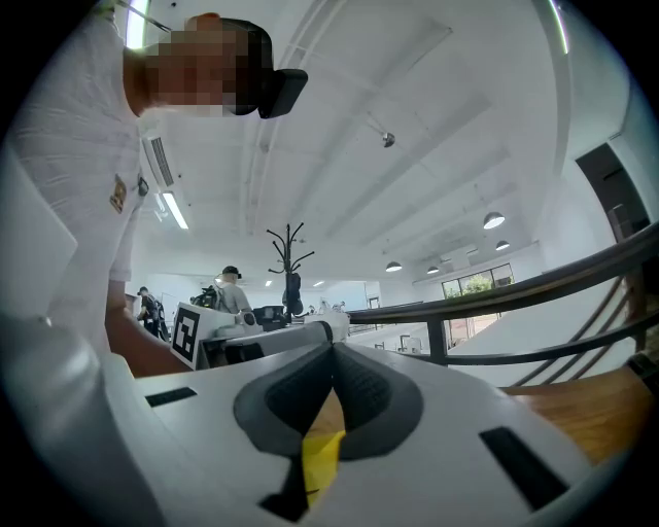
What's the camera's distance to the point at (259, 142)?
2.32 m
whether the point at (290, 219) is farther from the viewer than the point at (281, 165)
Yes
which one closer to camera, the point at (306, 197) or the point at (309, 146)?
The point at (309, 146)
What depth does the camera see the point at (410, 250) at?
7.40 m
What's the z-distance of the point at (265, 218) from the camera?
4.83 m
